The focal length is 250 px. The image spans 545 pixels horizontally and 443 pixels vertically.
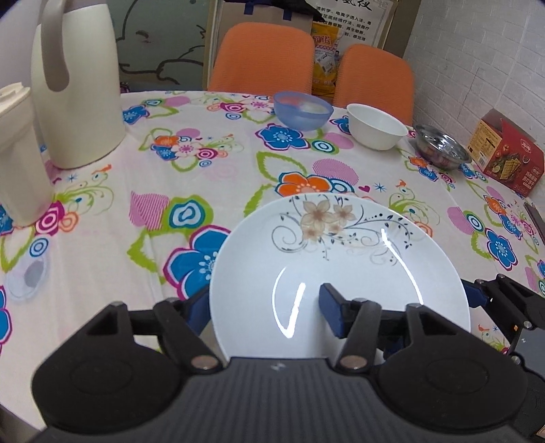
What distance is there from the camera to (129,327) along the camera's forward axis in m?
0.071

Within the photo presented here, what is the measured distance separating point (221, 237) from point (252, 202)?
57mm

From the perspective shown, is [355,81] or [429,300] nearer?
[429,300]

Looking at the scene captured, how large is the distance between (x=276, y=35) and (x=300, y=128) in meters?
0.630

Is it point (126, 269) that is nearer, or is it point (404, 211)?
point (126, 269)

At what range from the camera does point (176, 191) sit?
256 mm

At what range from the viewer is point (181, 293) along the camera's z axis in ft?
0.595

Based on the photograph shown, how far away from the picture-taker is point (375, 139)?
37.5 centimetres

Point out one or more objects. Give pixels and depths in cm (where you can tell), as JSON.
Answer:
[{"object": "worktop", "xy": [204, 191], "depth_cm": 26.2}, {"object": "shiny steel bowl", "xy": [443, 147]}, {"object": "cream thermos jug", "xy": [77, 85]}, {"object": "plain white bowl", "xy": [376, 126]}, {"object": "cream lidded bottle", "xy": [17, 153]}, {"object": "red printed carton", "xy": [504, 157]}]

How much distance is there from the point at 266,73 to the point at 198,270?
0.836m

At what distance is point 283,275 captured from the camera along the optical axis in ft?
0.570

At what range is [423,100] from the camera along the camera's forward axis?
39.92 inches

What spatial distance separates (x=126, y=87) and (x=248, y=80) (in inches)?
34.09

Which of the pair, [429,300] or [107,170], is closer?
[429,300]

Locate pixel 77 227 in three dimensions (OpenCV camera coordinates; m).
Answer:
(-0.207, 0.000, 0.197)

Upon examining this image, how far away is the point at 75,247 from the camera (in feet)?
0.598

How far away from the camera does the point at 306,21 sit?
888mm

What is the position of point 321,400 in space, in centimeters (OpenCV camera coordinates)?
(0.9, 3.9, 4.6)
